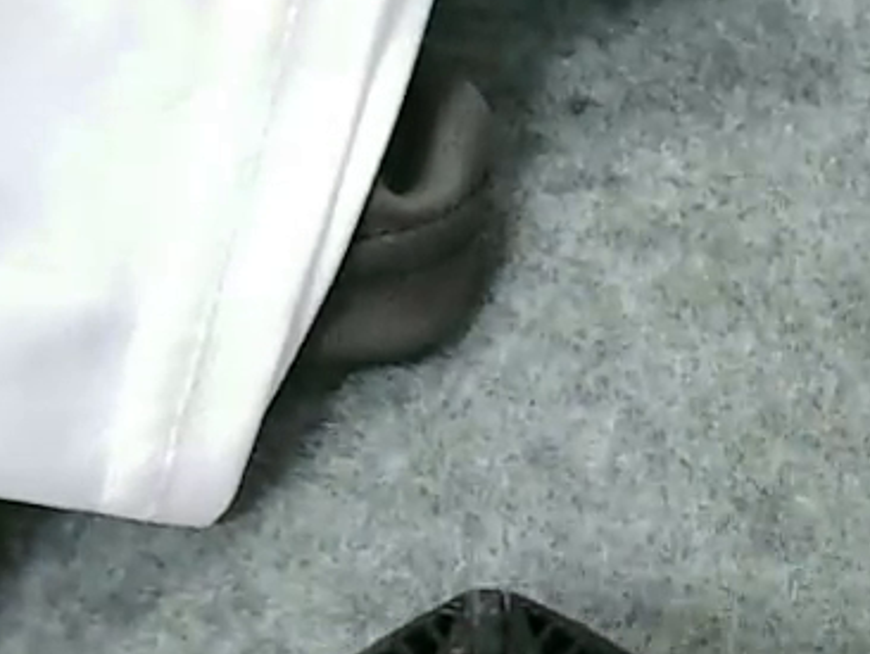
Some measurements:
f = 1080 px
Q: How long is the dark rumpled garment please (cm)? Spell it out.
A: four centimetres
